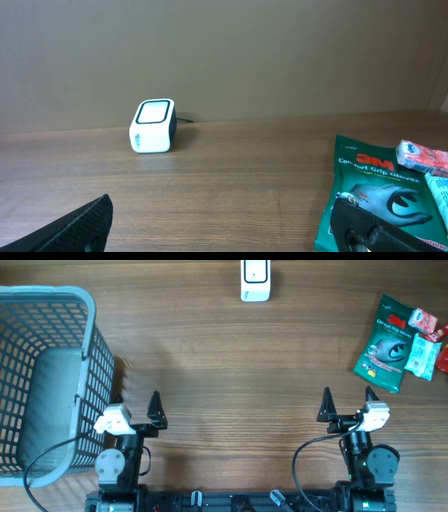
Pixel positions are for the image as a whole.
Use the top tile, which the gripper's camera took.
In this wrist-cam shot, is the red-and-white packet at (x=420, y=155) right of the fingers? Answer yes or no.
Yes
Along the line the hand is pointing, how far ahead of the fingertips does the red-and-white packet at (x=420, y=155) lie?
0.251m.
